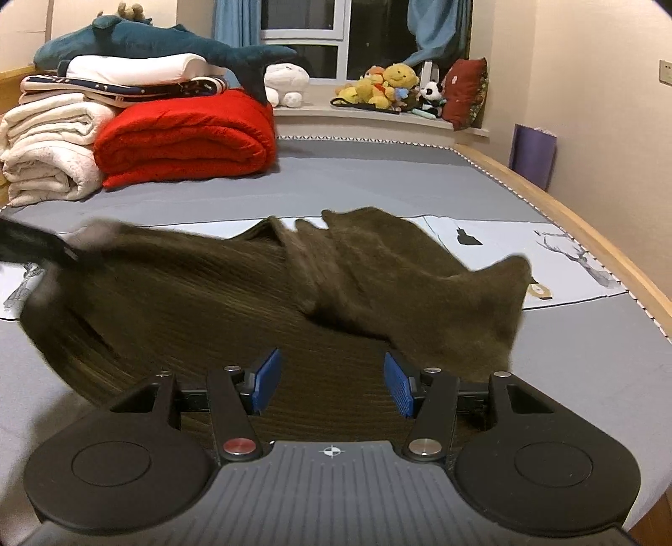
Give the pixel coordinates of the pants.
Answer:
(252,294)

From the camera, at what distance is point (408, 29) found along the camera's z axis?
147.7 cm

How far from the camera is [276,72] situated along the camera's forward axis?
120.4 centimetres

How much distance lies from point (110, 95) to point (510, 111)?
69.31 inches

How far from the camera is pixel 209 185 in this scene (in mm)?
830

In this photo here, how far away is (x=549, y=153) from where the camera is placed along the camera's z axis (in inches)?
43.04

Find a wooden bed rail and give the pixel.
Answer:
(588, 240)

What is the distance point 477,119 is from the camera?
51.72 inches

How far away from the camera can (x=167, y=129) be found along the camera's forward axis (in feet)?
2.40

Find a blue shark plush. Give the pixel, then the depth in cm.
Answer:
(147, 42), 73.3 cm

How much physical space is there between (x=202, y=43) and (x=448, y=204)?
97.0cm

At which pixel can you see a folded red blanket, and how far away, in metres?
[185, 139], 0.763 metres

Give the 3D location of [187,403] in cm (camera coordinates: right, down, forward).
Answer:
(-4.4, 3.7, 8.4)

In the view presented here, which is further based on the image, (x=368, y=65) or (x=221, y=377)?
(x=368, y=65)

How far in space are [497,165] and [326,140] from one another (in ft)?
2.48

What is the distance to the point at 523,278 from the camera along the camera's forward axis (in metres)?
0.38

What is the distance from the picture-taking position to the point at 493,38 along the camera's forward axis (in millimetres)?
1030

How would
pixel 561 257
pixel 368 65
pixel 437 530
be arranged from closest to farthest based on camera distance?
pixel 437 530 < pixel 561 257 < pixel 368 65

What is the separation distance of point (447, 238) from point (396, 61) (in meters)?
1.90

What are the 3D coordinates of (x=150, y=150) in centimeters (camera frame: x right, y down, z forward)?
(-55.2, -39.5, 77.7)

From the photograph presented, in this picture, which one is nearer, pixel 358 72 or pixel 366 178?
pixel 366 178
